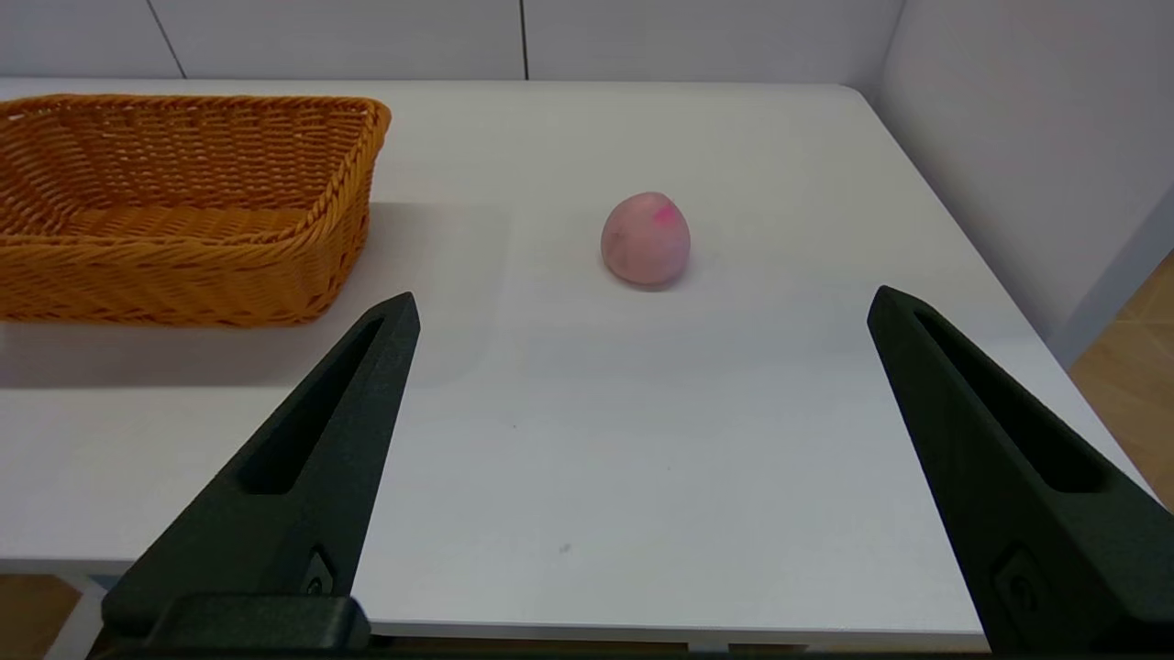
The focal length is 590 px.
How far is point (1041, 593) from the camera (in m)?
0.075
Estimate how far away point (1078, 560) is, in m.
0.069
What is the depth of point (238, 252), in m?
0.302
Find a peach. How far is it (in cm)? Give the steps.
Position in the image: (646, 238)
Edge pixels: (645, 192), (645, 289)
Size in pixels = 289 - 192 = 97 px
Actual size ~ 6.3 cm
Distance = focal length * actual size / size in pixels = 590 * 6.3 / 97 = 38.3 cm
